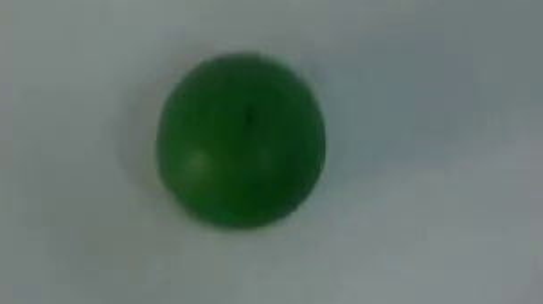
For this image, determine the depth of the ball @ [238, 139]. Round it.
I'd say 10 inches.
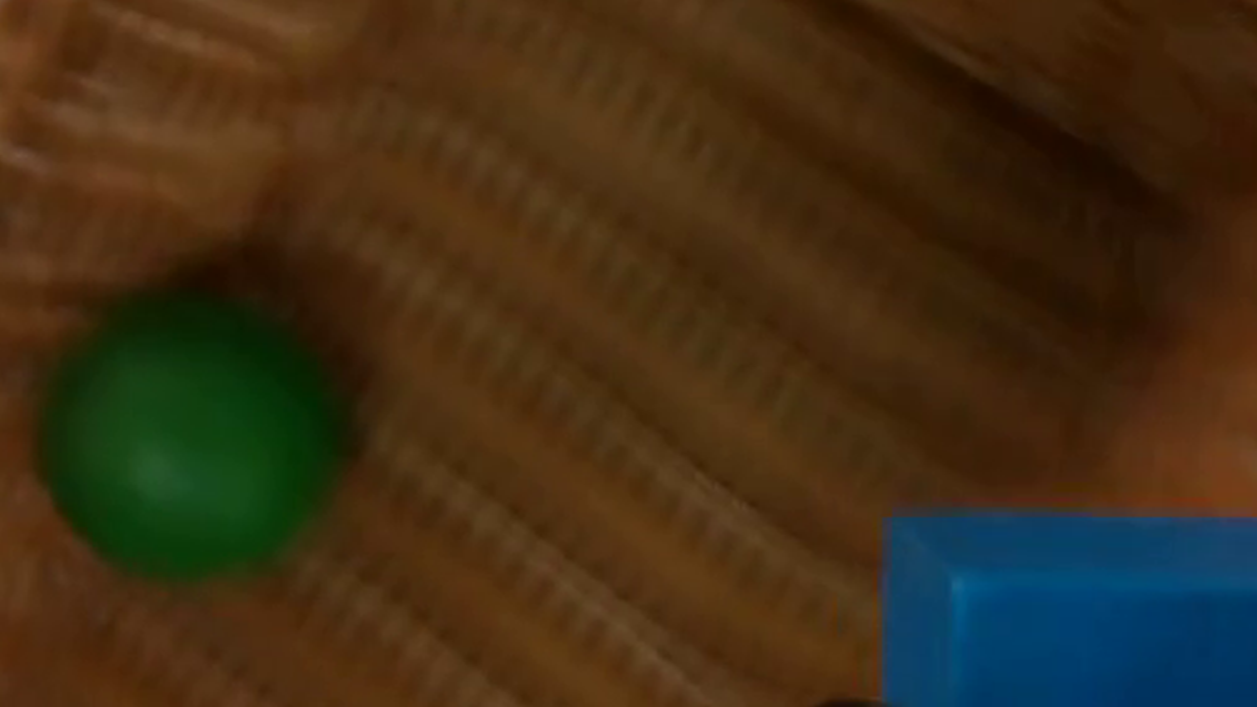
For this image, determine the depth of the green ball @ [191, 438]. Round it.
I'd say 8 inches.
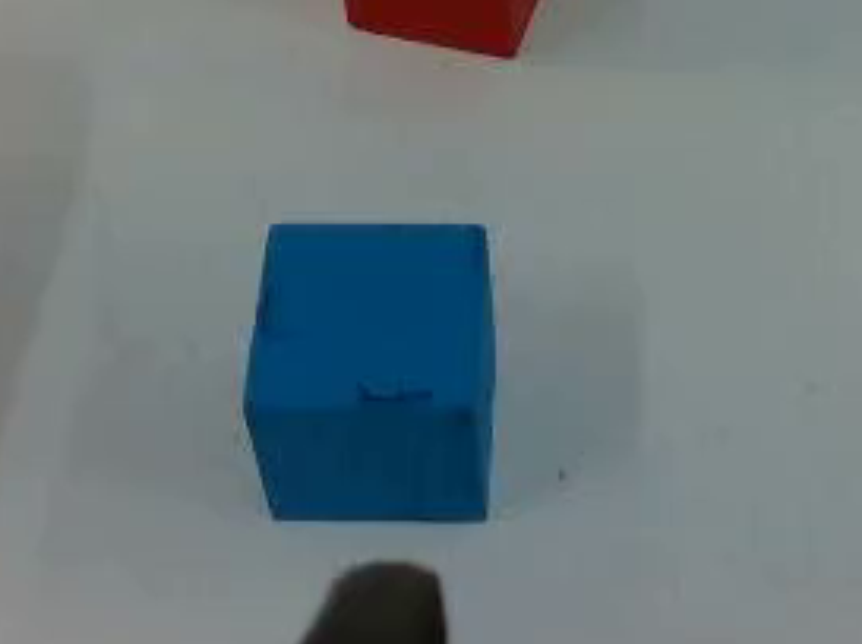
For this image, determine the depth of the blue cube @ [371, 370]. Round it.
I'd say 16 inches.
